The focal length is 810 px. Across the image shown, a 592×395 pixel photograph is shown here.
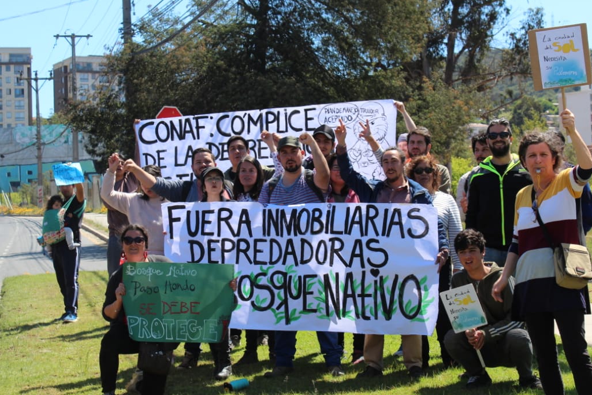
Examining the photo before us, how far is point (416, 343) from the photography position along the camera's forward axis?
6601mm

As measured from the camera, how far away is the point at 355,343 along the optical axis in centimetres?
730

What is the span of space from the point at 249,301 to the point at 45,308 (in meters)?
5.85

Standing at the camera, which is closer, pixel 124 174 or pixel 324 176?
pixel 324 176

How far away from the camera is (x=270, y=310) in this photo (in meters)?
6.79

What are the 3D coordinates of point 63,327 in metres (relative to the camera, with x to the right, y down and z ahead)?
(-2.87, 1.60, 9.97)

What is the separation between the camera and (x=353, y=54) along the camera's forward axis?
22.4 m

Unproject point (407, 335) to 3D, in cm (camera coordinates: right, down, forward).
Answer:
(90, 111, 651)

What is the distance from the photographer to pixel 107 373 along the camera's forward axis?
600 centimetres

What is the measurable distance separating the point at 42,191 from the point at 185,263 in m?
51.6

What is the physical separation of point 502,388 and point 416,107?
17935 mm

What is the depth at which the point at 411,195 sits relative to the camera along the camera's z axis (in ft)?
21.7

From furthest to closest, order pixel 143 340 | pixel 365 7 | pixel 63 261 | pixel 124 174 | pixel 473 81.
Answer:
pixel 473 81, pixel 365 7, pixel 63 261, pixel 124 174, pixel 143 340

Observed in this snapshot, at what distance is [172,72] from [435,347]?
620 inches

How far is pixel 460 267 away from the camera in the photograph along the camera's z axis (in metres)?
6.66

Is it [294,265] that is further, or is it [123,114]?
[123,114]

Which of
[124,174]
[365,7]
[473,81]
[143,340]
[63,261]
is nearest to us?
[143,340]

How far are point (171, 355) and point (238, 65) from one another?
16.0 m

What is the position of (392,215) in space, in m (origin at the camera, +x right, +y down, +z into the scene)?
(0.78, 0.15, 6.58)

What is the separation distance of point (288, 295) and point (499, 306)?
5.74 feet

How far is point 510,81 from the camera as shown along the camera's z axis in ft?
120

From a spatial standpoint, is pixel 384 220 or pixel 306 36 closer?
pixel 384 220

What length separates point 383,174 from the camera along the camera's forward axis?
8772mm
